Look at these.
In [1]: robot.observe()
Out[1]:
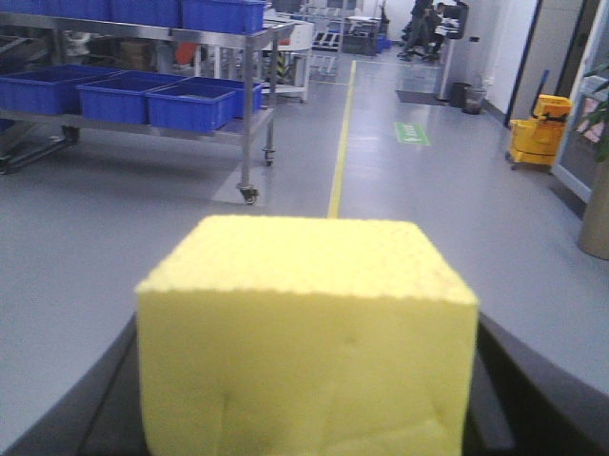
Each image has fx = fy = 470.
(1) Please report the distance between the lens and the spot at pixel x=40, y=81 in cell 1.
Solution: 8.7 feet
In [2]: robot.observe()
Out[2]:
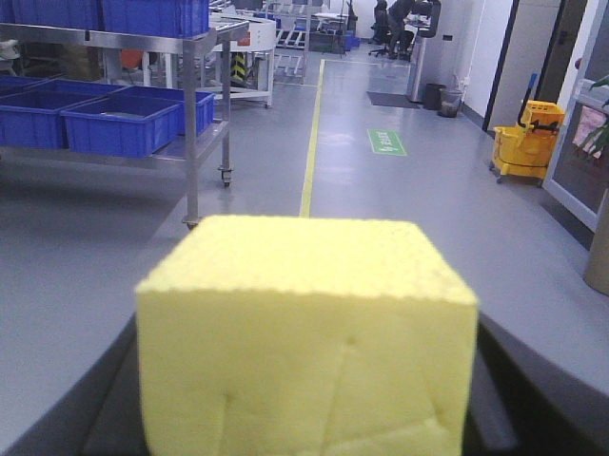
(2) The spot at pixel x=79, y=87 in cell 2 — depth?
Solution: 7.9 feet
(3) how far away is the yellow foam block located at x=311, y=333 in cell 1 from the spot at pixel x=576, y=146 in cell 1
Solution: 11.0 feet
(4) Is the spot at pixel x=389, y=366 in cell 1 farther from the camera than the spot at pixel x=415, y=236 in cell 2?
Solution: no
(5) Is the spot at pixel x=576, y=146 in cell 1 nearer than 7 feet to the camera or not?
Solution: no
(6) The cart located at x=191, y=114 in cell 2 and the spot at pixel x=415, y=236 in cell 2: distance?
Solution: 6.4 feet
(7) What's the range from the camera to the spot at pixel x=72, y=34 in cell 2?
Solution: 6.0 feet
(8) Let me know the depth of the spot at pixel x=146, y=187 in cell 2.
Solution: 8.8 feet
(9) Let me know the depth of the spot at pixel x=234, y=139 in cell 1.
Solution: 8.1 feet
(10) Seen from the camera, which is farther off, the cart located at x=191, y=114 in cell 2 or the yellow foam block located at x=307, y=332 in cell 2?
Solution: the cart
